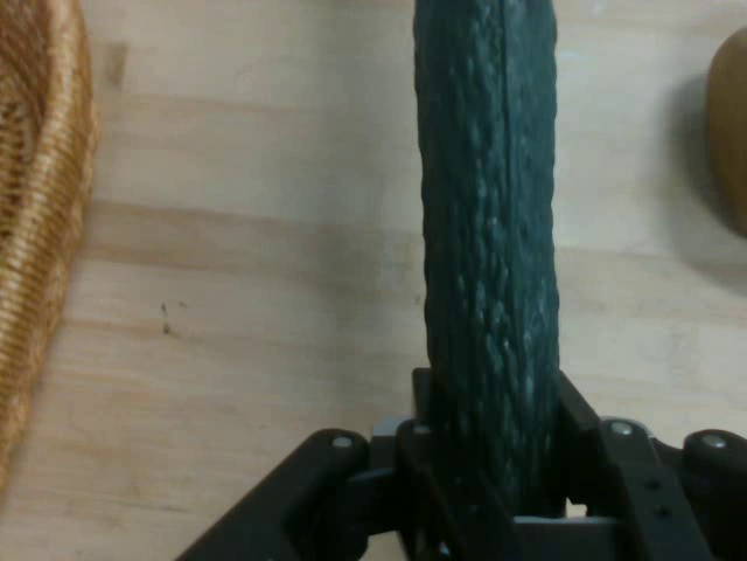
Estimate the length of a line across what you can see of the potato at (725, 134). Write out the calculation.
Real size: about 6.1 cm
Opposite edges: (725, 40), (725, 213)
Size in pixels = 213 - 40 = 173 px
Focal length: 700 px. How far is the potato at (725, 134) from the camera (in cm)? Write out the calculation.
Depth = focal length * real size / size in pixels = 700 * 6.1 / 173 = 24.7 cm
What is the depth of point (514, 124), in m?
0.142
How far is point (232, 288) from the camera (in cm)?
26.0
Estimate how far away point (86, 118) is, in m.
0.235
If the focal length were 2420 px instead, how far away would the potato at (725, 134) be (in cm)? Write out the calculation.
Depth = focal length * real size / size in pixels = 2420 * 6.1 / 173 = 85.3 cm
